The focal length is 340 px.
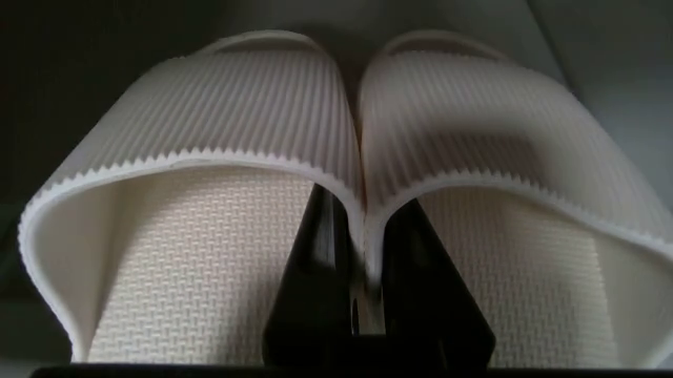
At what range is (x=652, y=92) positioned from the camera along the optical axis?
16.5cm

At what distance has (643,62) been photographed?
0.560 feet

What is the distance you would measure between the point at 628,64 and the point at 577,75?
38 millimetres

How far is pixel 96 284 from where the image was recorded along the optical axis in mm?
114

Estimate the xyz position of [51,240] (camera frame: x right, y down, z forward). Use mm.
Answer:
(-85, 16, 103)

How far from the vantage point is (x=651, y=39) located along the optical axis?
0.167m

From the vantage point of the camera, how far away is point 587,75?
209mm

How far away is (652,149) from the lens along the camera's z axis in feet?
0.529

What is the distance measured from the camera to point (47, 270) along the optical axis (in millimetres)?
101

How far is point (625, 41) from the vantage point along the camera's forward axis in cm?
18.2

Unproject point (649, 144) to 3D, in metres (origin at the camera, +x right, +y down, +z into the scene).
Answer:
(0.150, -0.020, 0.164)

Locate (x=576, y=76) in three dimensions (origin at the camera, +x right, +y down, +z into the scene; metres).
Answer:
(0.153, -0.070, 0.218)

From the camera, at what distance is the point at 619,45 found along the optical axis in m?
0.186
